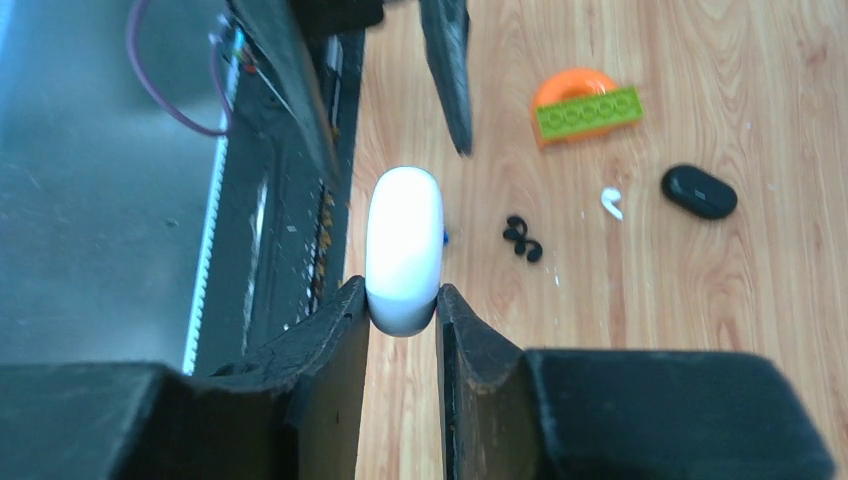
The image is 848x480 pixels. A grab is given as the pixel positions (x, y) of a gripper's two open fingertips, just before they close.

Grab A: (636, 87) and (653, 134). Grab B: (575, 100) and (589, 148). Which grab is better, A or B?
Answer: B

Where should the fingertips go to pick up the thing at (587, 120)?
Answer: [[568, 96], [582, 157]]

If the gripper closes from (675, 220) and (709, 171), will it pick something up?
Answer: Yes

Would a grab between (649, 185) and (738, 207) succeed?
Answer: Yes

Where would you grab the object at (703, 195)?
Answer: [[679, 235], [707, 158]]

